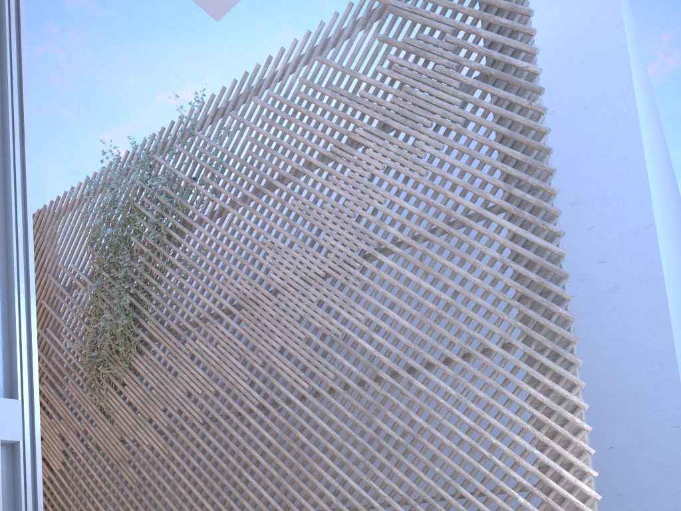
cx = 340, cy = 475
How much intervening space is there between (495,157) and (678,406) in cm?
225

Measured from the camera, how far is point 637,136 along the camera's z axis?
348cm

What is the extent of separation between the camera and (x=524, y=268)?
2.85 metres

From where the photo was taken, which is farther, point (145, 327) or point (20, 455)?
point (145, 327)

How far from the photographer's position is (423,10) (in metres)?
3.20

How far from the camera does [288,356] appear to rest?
12.1 ft

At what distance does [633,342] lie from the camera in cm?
346

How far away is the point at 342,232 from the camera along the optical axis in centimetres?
344

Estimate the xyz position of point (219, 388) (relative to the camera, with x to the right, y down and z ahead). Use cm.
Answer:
(-87, -63, 394)

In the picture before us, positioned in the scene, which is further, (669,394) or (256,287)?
(256,287)

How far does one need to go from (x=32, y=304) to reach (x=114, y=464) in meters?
2.41

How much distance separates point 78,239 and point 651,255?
184 inches

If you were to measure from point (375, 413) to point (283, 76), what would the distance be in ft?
8.65

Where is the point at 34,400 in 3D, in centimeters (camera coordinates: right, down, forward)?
(-123, -30, 220)

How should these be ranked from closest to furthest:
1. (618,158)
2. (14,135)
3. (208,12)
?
(14,135) → (208,12) → (618,158)

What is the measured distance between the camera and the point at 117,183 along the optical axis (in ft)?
15.3

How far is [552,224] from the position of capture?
2.85 meters

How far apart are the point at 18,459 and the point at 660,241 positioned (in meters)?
3.87

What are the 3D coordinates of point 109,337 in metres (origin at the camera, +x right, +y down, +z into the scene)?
(-1.83, -1.09, 4.33)

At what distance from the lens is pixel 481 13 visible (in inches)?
119

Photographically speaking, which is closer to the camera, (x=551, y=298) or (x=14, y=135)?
(x=14, y=135)

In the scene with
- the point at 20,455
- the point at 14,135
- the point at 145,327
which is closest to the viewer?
the point at 20,455

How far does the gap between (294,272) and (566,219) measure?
1.89 m
